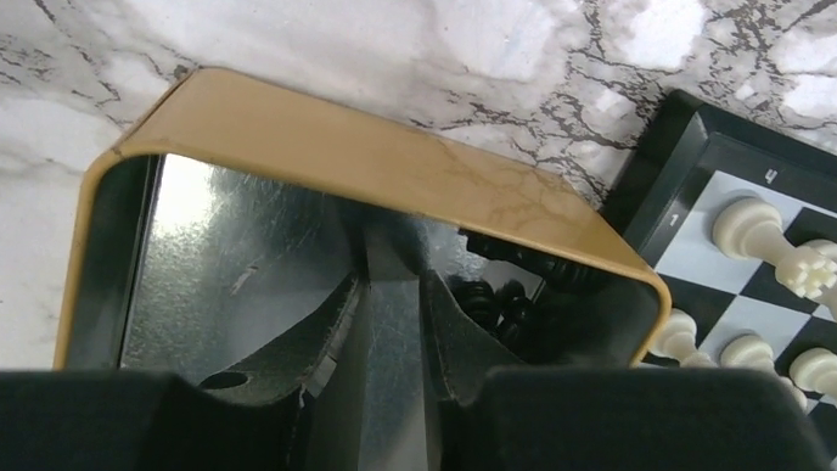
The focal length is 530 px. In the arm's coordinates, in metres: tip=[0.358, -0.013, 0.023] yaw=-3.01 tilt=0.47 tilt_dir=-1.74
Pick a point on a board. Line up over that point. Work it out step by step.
Board: at (709, 158)
Where the gripper would land: (392, 271)
Gap right in the picture ≈ 0.080 m
Gap up in the picture ≈ 0.036 m
Picture right, in the arm's axes = (cos(yaw), sin(yaw)) = (cos(-3.01), sin(-3.01)) = (-0.991, -0.131)
Picture up, in the arm's axes = (-sin(yaw), cos(yaw)) = (0.131, -0.991)
Move = gap right · picture right + gap up · picture up = 0.080 · (-0.991, -0.131) + 0.036 · (0.131, -0.991) = (-0.075, -0.046) m
New position = tip + move = (0.358, -0.013) + (-0.075, -0.046) = (0.283, -0.059) m
Distance to move = √((-0.075)² + (-0.046)²) = 0.088 m
Lined up to begin with (within 0.02 m)? 0.088 ≥ 0.02, so no
